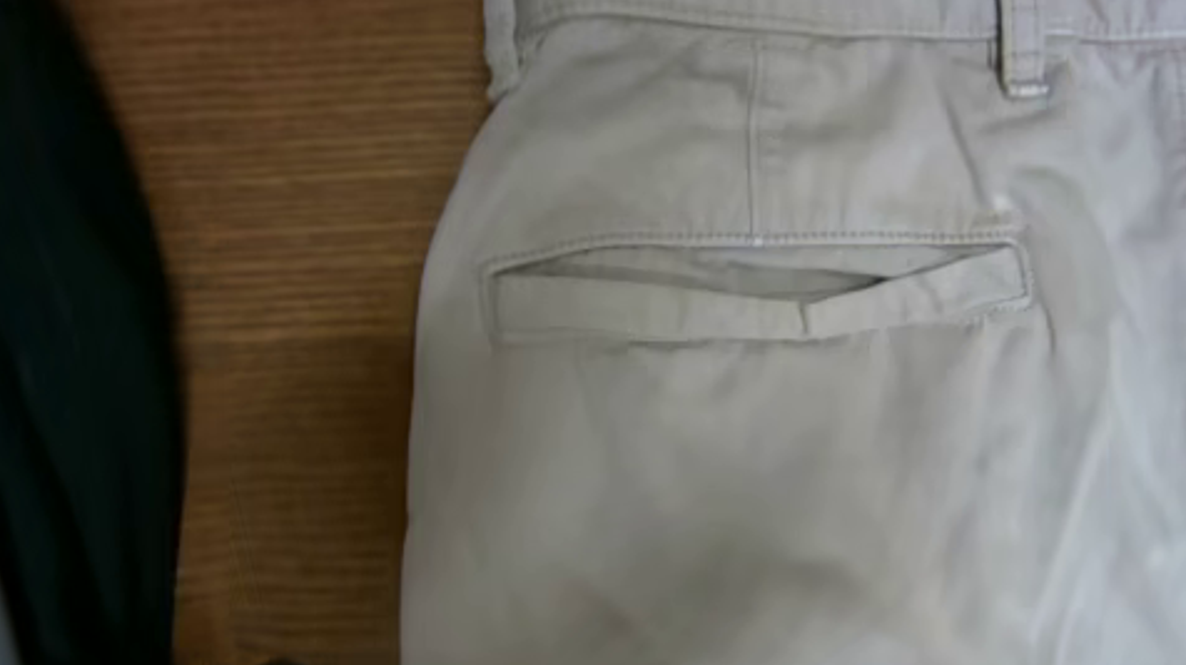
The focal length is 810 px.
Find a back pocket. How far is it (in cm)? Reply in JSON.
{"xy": [666, 295], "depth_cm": 22.8}
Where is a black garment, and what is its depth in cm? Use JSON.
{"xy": [41, 305], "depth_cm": 18.7}
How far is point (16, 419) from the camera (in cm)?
18.8
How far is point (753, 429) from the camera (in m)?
0.234
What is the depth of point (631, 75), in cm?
22.2
